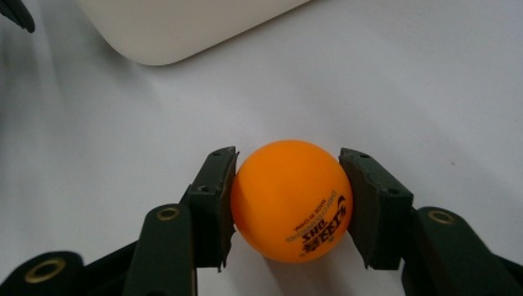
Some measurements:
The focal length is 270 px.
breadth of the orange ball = 33mm
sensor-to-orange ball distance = 63mm
